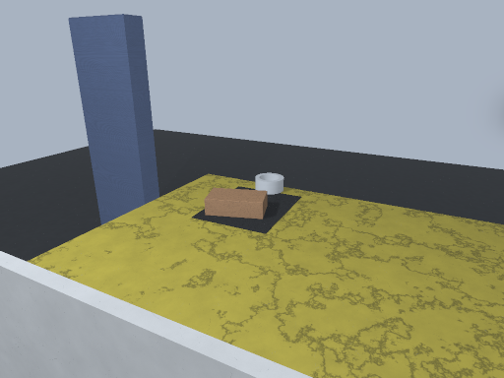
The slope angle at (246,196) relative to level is 1°.
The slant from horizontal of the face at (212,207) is 90°.
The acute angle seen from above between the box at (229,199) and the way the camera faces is 80°.
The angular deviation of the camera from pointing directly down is 70°.
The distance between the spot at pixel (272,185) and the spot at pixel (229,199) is 234 mm.
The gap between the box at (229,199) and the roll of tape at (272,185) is 109 mm.
